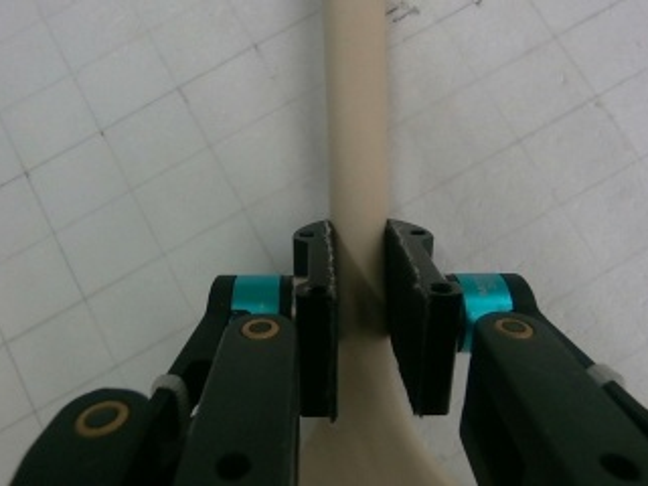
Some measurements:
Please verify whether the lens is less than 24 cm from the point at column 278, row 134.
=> yes
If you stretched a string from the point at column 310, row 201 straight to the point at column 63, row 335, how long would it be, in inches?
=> approximately 2.9 in
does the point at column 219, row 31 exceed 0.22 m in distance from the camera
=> no
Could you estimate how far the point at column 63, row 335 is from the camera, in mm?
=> approximately 112 mm
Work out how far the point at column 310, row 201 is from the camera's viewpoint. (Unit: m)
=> approximately 0.114 m
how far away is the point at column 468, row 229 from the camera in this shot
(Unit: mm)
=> approximately 111 mm
